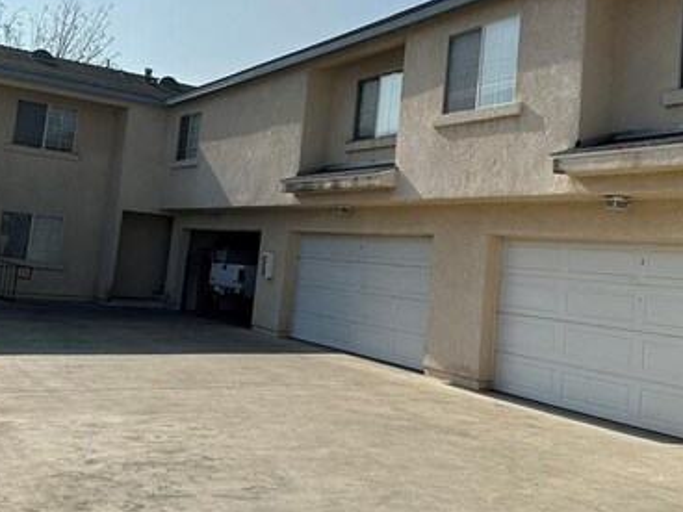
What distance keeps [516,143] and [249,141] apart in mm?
8424

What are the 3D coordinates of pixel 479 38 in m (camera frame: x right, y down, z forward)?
(2.11, -3.32, 11.40)

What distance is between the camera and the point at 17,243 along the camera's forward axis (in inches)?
797

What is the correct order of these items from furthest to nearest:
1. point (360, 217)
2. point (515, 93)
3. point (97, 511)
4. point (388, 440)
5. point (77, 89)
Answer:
point (77, 89) > point (360, 217) > point (515, 93) > point (388, 440) > point (97, 511)

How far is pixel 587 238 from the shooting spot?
33.3ft

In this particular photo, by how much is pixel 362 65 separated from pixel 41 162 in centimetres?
999

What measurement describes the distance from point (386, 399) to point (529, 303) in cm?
259

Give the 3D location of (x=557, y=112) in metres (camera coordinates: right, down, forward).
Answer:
(2.83, -1.88, 9.84)

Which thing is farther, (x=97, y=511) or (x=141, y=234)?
(x=141, y=234)

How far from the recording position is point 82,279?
69.2ft

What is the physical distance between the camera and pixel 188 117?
817 inches

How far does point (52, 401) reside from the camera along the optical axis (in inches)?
337

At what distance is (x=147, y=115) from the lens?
70.0 ft

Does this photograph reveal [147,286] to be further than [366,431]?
Yes

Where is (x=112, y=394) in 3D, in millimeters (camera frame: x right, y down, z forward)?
(-2657, 1587, 9159)

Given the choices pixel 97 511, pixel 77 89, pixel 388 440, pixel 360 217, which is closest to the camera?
pixel 97 511

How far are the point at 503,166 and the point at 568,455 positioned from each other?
4255 mm

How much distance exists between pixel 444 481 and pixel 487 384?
521 cm

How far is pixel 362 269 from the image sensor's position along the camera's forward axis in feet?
47.9

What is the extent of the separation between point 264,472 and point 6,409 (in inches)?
126

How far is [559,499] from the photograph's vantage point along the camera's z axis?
622 centimetres

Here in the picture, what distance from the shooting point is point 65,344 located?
42.0 feet

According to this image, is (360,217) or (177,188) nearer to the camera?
(360,217)
